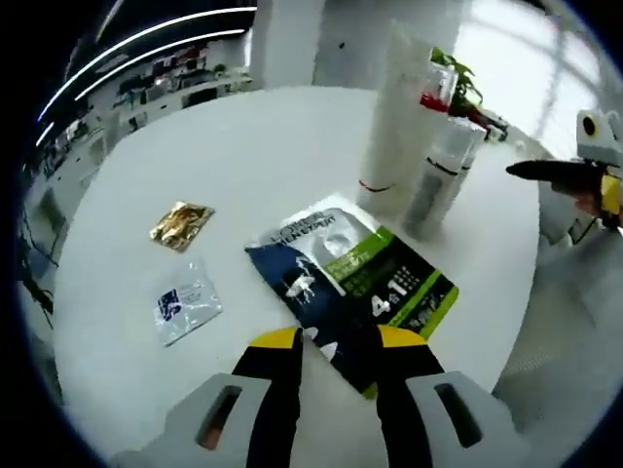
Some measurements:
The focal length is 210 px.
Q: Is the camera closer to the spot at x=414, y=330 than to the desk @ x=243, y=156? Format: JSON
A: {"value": true}
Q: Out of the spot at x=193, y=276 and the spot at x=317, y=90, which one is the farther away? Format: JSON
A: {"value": "spot at x=317, y=90"}
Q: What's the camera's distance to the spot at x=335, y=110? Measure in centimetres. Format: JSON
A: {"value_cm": 50.6}
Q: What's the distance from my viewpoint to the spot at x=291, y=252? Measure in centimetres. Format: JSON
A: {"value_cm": 16.8}
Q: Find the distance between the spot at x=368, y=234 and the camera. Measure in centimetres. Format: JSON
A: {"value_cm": 18.9}
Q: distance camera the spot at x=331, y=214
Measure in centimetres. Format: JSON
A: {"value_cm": 20.5}
